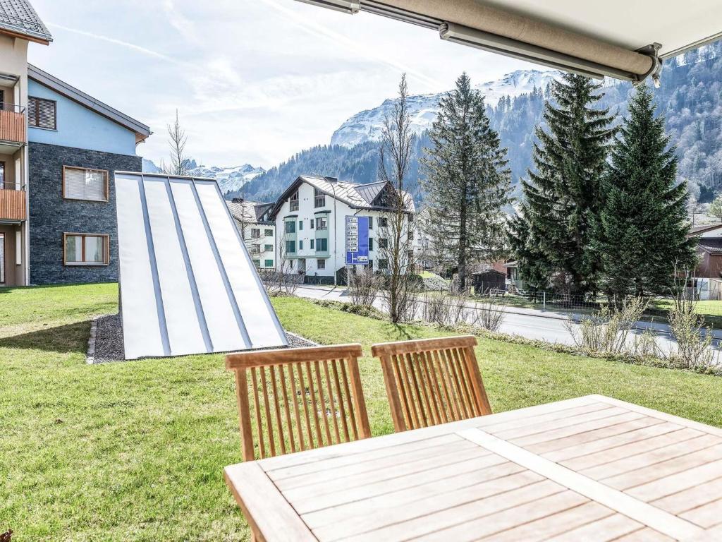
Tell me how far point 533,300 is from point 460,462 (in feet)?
69.0

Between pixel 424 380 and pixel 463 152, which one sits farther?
pixel 463 152

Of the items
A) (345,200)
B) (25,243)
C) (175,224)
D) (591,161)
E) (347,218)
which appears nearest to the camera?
(175,224)

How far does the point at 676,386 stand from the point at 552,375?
140cm

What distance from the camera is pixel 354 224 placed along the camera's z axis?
23781mm

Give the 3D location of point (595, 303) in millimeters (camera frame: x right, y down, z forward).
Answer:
(9033, 1236, 17625)

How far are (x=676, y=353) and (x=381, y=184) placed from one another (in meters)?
29.3

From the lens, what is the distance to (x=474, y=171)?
2669 cm

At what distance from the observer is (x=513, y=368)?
6.39 m

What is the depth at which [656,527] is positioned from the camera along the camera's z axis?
1.22 meters

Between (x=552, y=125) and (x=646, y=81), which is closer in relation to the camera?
(x=646, y=81)

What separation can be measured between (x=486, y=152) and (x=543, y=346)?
20.9 meters

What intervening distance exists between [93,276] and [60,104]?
6460 millimetres

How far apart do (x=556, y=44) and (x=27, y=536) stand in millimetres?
3953

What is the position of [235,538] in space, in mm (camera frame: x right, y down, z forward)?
(-637, 1363, 2330)

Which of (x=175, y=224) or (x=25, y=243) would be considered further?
(x=25, y=243)

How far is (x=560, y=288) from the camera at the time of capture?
20125 mm

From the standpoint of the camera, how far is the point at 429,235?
2767 cm

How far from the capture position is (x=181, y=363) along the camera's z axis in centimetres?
557

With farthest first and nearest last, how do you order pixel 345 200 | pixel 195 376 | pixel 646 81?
1. pixel 345 200
2. pixel 195 376
3. pixel 646 81

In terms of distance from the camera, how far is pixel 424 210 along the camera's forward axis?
28.0 meters

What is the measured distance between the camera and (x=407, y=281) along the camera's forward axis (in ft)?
36.9

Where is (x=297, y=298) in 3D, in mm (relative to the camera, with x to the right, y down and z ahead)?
(-1964, 845, 14234)
